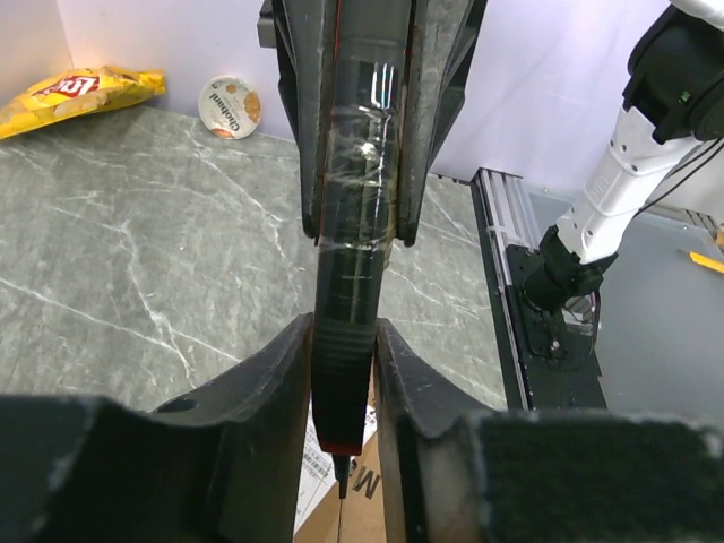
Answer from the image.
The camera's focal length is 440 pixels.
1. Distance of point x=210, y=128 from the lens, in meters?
0.694 meters.
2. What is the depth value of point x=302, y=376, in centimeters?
12.0 centimeters.
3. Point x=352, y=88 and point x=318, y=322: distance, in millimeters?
58 millimeters.
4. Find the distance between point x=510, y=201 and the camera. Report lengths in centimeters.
80.6 centimeters.
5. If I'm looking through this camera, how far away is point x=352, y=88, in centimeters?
10.2 centimeters.
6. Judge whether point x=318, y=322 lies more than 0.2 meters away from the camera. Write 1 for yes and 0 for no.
0
